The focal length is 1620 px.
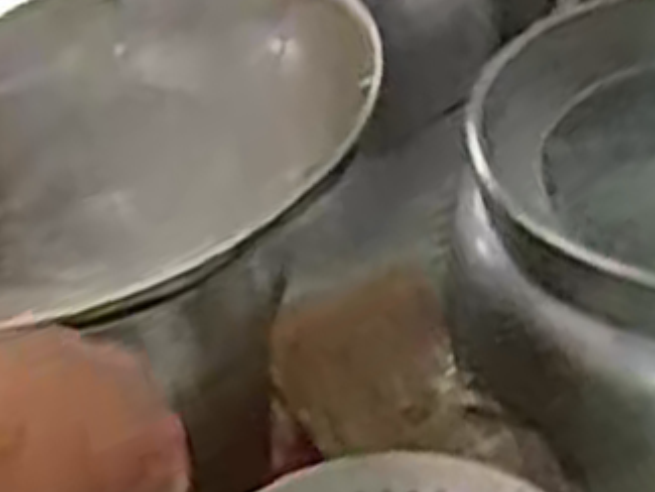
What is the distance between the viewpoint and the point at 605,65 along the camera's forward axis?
1.030 metres

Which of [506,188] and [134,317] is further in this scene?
[506,188]

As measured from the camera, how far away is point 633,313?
0.910 metres

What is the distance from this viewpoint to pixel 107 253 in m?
0.797

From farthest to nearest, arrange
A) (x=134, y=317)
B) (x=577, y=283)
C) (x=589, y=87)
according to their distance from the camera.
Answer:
(x=589, y=87)
(x=577, y=283)
(x=134, y=317)

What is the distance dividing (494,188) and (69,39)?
259 millimetres

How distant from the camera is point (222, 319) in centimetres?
78.4

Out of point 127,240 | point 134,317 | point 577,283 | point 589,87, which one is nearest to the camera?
point 134,317

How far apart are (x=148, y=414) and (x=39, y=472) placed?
1.53 inches

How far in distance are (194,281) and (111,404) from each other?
0.210 metres

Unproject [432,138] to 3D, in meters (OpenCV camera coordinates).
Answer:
(0.077, -0.079, 1.180)

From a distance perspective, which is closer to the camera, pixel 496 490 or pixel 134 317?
pixel 134 317

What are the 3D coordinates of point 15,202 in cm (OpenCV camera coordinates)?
(-15.9, -2.2, 83.8)

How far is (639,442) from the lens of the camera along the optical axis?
3.029ft

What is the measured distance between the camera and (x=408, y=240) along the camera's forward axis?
3.778ft

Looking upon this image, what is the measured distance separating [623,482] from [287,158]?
0.282m

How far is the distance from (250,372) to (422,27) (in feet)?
1.557

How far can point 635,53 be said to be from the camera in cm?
103.4

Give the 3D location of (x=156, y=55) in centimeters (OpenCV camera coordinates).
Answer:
(-9.6, -10.8, 91.7)

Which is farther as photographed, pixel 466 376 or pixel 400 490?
pixel 466 376

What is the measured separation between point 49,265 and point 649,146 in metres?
0.407

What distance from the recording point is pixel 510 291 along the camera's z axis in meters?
0.954

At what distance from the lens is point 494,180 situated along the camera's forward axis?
0.951 meters
